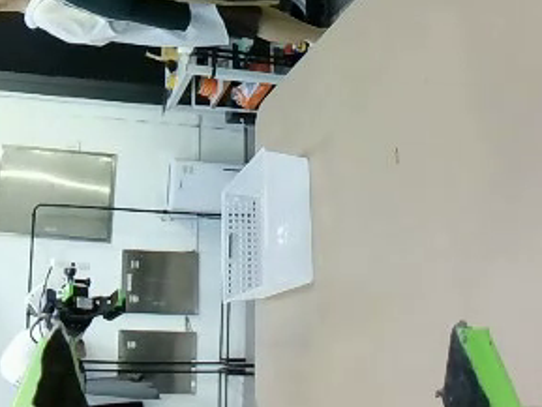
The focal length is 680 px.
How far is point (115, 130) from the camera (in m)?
4.44
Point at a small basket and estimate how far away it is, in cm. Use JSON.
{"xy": [263, 201], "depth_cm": 112.7}
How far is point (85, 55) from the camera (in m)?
4.51
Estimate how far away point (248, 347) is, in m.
4.26
